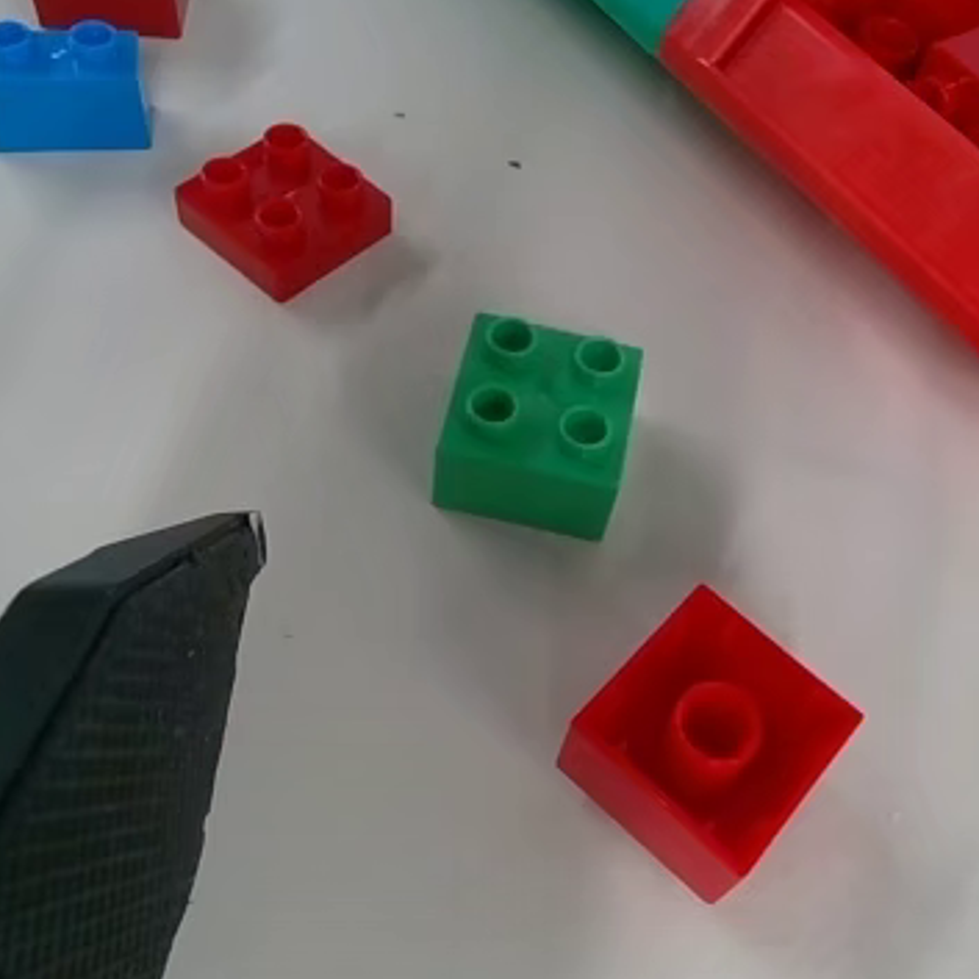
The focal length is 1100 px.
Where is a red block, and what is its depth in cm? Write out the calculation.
Location: (711, 733)
Endpoints: (629, 833), (782, 649)
Span in pixels = sqrt((782 - 629)**2 + (833 - 649)**2) = 239 px
True span ~ 3.7 cm
Depth = focal length * true span / span in pixels = 1100 * 3.7 / 239 = 17.0 cm
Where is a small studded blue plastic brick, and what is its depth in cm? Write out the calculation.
Location: (54, 90)
Endpoints: (59, 30), (62, 147)
Span in pixels = sqrt((62 - 59)**2 + (147 - 30)**2) = 117 px
True span ~ 2.3 cm
Depth = focal length * true span / span in pixels = 1100 * 2.3 / 117 = 21.6 cm
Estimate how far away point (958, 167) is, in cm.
21.6
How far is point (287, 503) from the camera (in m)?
0.203
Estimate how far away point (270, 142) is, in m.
0.229
